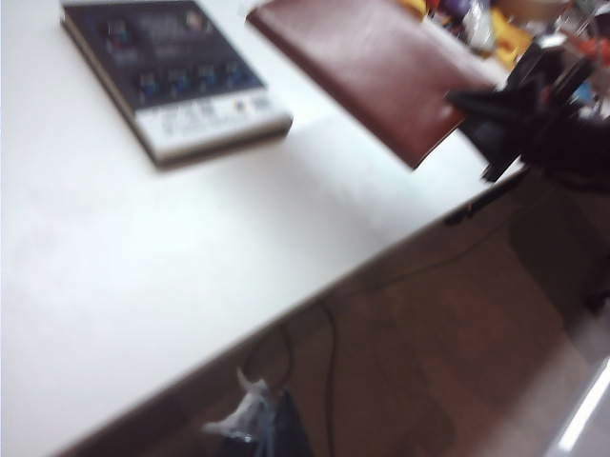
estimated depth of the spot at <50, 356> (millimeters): 319
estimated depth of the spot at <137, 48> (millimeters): 504
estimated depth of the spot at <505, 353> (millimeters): 1427
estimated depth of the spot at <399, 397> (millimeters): 1220
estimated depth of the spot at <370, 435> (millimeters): 1131
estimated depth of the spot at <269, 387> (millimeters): 1119
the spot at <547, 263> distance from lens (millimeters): 1760
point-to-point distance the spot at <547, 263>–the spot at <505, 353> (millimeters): 534
